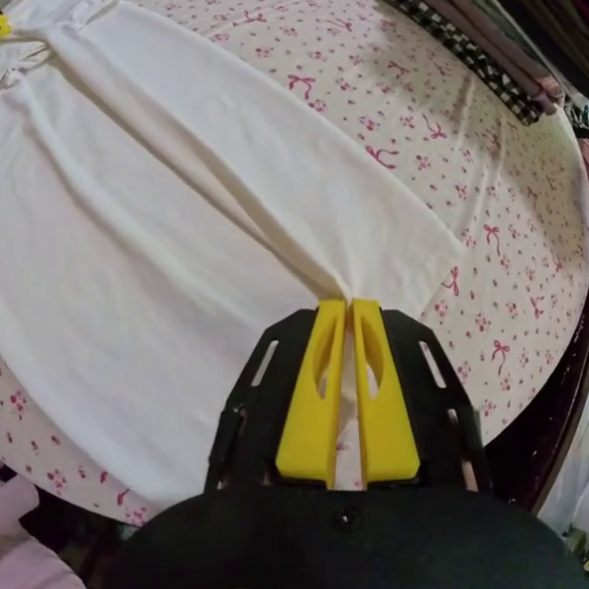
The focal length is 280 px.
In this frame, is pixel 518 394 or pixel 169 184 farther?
pixel 518 394

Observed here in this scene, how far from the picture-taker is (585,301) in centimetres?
30.3

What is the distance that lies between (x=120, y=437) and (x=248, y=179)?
20.6 cm

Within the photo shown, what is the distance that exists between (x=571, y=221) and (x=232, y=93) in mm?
551

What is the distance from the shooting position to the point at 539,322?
0.845 ft

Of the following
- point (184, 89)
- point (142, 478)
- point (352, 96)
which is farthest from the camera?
point (352, 96)

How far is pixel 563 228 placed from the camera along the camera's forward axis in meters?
0.307

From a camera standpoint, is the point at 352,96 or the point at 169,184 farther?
the point at 352,96

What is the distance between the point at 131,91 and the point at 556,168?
2.143ft

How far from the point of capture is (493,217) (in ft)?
0.860

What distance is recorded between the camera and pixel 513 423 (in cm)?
24.6

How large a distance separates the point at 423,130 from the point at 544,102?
12.72 inches

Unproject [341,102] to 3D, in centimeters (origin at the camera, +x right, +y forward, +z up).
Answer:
(4.1, 24.2, 19.4)

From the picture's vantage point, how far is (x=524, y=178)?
295 mm

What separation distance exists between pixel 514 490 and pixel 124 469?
42.5 centimetres

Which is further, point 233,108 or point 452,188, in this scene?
point 452,188

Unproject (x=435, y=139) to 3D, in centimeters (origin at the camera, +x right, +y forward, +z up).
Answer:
(15.4, 26.2, 18.0)

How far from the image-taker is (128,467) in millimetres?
158

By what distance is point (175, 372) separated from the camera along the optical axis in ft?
0.582

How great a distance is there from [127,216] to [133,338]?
0.281 ft

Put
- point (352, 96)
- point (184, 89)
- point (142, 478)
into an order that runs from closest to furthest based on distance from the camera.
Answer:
point (142, 478) < point (184, 89) < point (352, 96)

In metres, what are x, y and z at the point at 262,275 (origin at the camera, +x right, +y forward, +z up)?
(-0.023, 0.197, 0.014)

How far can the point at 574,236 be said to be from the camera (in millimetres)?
315
